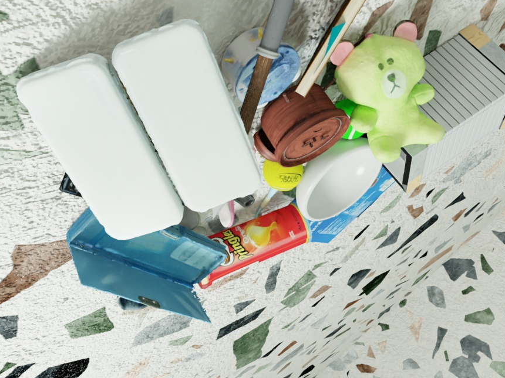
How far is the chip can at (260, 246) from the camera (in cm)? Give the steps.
Edge pixels: (199, 283), (308, 233)
Actual span across the line of sight ~ 21.4 cm
Span in pixels = sqrt((308 - 199)**2 + (283 - 233)**2) = 120 px
Focal length ~ 540 px
Distance = focal length * actual span / span in pixels = 540 * 21.4 / 120 = 96.3 cm
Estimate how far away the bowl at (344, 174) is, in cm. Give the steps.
Edge pixels: (297, 206), (372, 153)
Actual span across the line of sight ~ 16.1 cm
Span in pixels = sqrt((372 - 297)**2 + (206 - 153)**2) = 92 px
Distance = focal length * actual span / span in pixels = 540 * 16.1 / 92 = 94.5 cm
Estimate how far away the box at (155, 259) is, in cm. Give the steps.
Edge pixels: (70, 227), (216, 267)
Actual span across the line of sight ~ 21.2 cm
Span in pixels = sqrt((216 - 70)**2 + (267 - 227)**2) = 151 px
Distance = focal length * actual span / span in pixels = 540 * 21.2 / 151 = 75.8 cm
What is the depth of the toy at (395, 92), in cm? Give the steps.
Edge pixels: (366, 35), (400, 153)
Actual span across the line of sight ~ 18.2 cm
Span in pixels = sqrt((400 - 366)**2 + (153 - 35)**2) = 123 px
Distance = focal length * actual span / span in pixels = 540 * 18.2 / 123 = 79.9 cm
